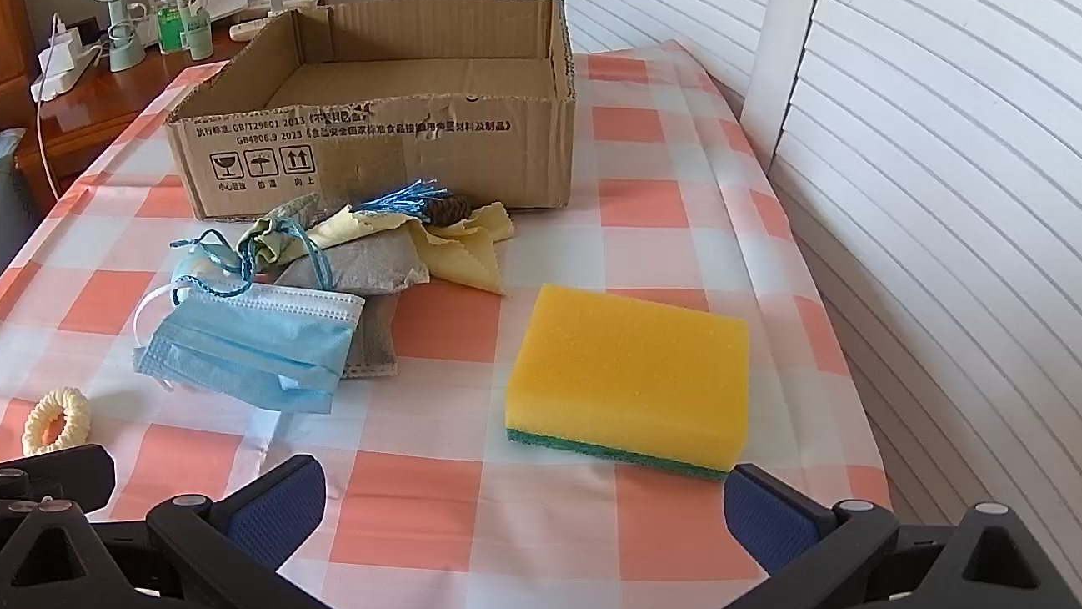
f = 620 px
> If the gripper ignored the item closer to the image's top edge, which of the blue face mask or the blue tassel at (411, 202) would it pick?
the blue face mask
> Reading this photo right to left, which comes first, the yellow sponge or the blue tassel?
the yellow sponge
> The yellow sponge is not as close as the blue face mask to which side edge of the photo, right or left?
left
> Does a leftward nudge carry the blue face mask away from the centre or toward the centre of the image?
away from the centre
